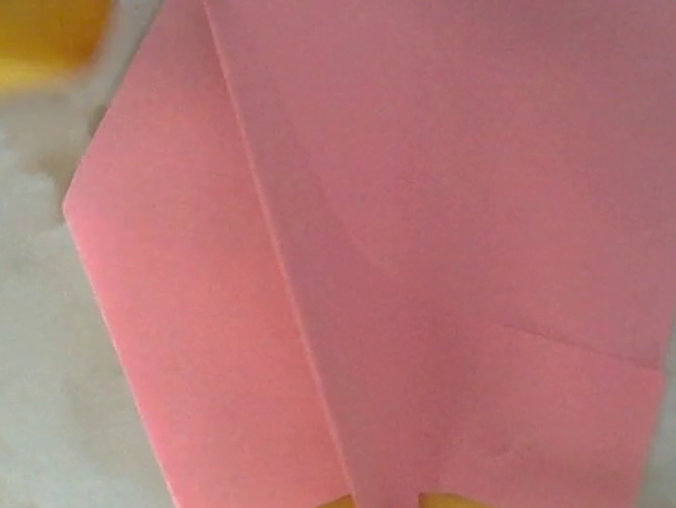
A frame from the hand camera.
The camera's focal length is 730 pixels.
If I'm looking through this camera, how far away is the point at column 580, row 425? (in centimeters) 10.2 cm.
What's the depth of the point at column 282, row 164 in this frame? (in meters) 0.120 m.
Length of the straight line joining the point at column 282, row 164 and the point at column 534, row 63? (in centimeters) 4.6 cm.
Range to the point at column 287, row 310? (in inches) 4.4 in.
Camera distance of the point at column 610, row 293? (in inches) 4.2 in.
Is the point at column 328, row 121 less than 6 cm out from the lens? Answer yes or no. No.
